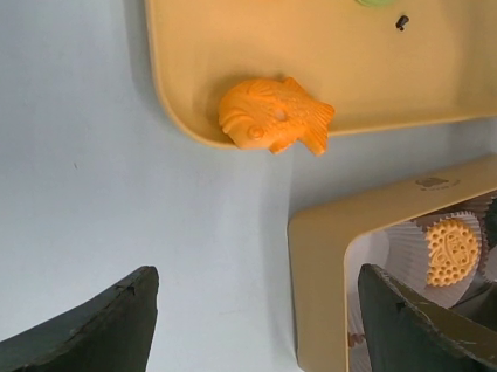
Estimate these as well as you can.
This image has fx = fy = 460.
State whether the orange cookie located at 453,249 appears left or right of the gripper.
Right
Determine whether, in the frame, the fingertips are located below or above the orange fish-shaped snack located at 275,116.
Below
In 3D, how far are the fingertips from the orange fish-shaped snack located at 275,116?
0.086 m
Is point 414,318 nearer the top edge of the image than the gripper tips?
No
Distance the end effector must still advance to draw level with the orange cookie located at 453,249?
0.092 m
